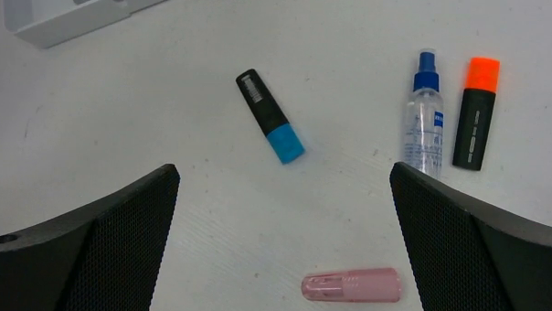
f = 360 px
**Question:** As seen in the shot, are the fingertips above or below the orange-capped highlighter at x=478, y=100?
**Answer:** In the shot, the fingertips are below the orange-capped highlighter at x=478, y=100.

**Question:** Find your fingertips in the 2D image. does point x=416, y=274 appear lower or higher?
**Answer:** Point x=416, y=274 is lower in the 2D image.

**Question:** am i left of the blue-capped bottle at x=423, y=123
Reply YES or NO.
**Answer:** YES

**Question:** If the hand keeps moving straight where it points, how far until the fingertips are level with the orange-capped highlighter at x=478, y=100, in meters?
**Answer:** 0.142 m or so.

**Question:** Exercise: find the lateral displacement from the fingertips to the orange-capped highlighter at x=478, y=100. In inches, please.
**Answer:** Looks like 6.9 in to the right.

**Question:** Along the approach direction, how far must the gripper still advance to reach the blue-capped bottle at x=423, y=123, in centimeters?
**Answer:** The blue-capped bottle at x=423, y=123 is 12.1 cm ahead.

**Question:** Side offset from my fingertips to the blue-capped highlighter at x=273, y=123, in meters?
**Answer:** Roughly 0.013 m to the left.

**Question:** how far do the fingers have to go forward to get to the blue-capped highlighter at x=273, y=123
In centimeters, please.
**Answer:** About 14.3 cm.

